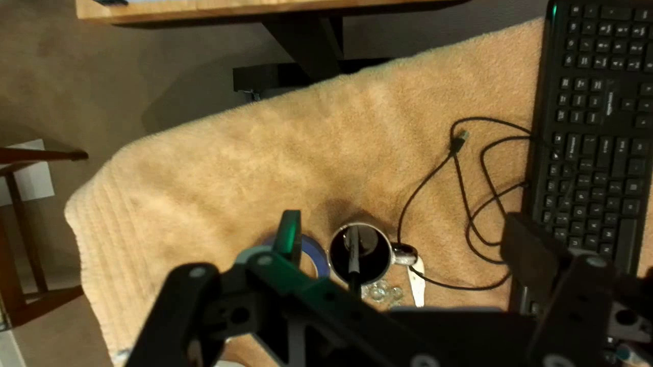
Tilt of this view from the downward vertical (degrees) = 9
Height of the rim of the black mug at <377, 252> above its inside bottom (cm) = 7.9
